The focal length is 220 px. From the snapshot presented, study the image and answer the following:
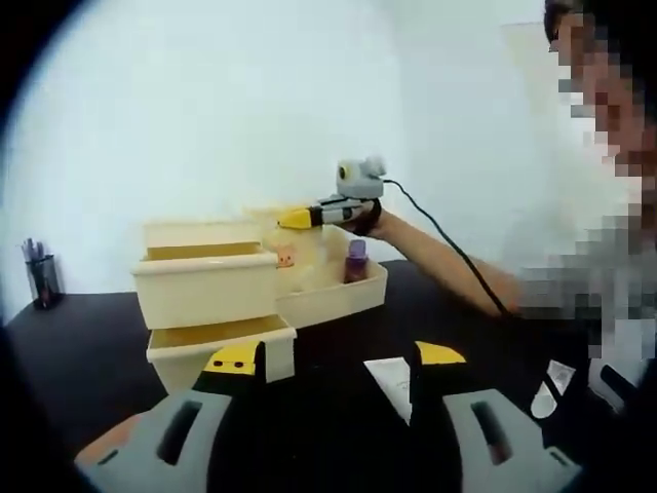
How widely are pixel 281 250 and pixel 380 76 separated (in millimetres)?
710

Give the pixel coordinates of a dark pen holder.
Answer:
(36, 277)

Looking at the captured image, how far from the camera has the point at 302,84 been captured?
0.45 meters

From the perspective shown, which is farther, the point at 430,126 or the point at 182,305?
the point at 430,126

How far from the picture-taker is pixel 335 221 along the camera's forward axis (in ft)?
1.10

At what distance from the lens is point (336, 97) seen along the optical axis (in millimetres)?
514

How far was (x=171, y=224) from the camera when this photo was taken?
0.573ft

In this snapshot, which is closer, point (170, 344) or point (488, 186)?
point (170, 344)

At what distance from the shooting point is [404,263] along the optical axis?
0.69 metres

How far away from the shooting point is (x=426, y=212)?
2.282ft

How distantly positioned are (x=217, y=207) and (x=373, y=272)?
334 mm

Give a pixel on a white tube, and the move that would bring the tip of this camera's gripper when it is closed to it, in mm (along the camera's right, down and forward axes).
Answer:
[390, 378], offset (57, 74, 49)

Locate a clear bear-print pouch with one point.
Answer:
(285, 257)

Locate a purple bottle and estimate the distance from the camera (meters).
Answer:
[356, 262], 0.357 meters

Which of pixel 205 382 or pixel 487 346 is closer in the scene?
pixel 205 382

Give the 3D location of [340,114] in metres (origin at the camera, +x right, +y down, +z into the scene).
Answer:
(0.020, -0.370, 0.531)

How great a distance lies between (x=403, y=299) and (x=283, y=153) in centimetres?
40.7

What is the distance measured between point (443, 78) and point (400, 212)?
0.54 m

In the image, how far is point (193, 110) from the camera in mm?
325

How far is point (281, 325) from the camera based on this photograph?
0.18 m

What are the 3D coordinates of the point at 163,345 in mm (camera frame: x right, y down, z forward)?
(-138, 81, 123)
